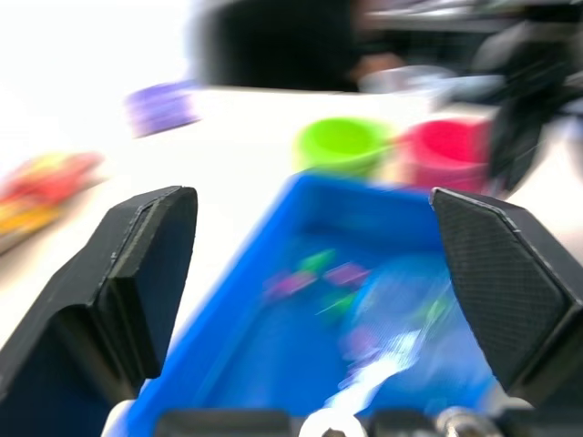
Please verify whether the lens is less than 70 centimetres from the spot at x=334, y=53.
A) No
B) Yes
A
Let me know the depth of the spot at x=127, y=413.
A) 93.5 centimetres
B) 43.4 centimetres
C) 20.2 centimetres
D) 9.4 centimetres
C
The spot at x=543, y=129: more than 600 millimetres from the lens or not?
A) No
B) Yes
A
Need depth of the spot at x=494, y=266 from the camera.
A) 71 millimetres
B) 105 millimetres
A
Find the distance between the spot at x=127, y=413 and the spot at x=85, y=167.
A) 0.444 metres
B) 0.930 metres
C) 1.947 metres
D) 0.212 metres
A
